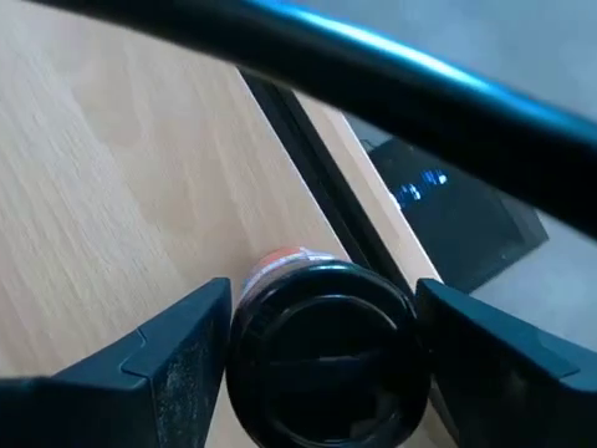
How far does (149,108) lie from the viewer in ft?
0.590

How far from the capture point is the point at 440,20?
107.9 cm

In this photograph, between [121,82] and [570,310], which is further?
[570,310]

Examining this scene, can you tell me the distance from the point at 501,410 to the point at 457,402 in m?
0.015

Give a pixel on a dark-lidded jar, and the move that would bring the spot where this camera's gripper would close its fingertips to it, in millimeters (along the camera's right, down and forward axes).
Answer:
[325, 349], offset (-2, 8, -22)

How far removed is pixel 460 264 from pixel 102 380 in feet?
1.776

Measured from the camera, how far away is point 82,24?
17.8 cm

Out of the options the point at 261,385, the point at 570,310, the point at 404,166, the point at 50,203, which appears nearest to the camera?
the point at 261,385

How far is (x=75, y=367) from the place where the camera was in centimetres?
6.0

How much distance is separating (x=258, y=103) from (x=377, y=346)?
0.133 m

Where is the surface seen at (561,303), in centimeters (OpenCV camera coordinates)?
(70.9, 21.3, 109.4)

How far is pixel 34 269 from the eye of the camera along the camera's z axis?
0.173 m

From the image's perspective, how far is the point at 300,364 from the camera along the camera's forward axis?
0.284 feet

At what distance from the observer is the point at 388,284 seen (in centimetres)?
9.2

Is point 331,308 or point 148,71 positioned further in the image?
point 148,71

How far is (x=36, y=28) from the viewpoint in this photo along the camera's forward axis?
0.176 metres

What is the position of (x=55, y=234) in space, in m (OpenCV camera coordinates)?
(-0.108, 0.005, 0.175)

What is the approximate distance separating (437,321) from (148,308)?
0.131 m
